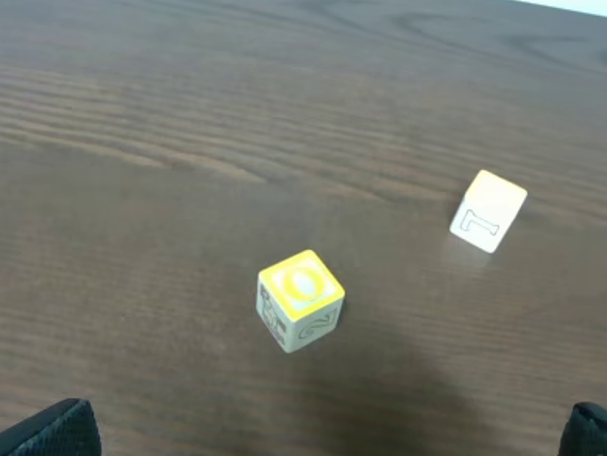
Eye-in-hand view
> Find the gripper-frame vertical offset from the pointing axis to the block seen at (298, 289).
The up/down offset of the block seen at (298, 289) from the tool axis, in the gripper's own frame, is 44 mm down.
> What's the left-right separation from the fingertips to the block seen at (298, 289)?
12 mm left to line up with the block seen at (298, 289).
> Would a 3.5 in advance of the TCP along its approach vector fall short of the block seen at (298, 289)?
yep
